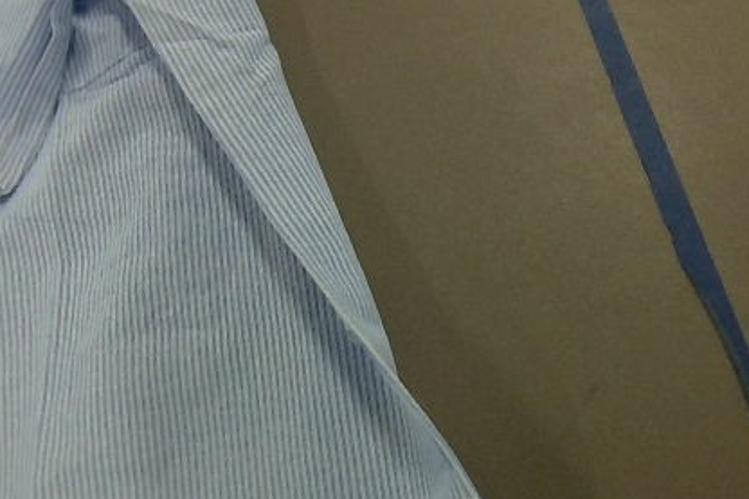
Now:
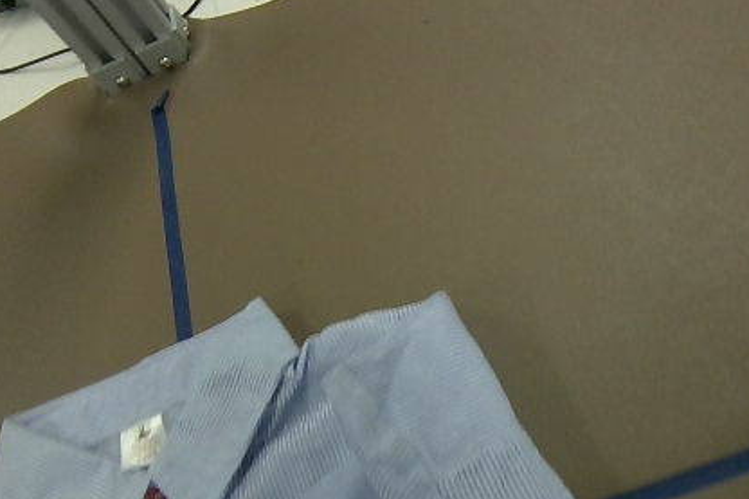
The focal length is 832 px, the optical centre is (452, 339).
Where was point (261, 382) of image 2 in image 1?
out of view
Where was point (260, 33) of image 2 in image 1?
out of view
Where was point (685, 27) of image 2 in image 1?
out of view
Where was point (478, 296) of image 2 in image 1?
out of view
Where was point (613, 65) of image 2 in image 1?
out of view
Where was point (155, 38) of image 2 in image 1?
out of view
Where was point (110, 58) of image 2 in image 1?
out of view
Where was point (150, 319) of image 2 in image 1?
out of view
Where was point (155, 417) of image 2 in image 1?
out of view
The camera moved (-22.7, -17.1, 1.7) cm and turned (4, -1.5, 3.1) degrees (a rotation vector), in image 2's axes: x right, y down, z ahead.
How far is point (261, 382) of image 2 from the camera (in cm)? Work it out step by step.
Match in image 1: out of view, so can't triangulate
Depth ~ 43.3 cm
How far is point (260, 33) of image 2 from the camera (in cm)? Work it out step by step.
Match in image 1: out of view, so can't triangulate
Depth ~ 55.2 cm
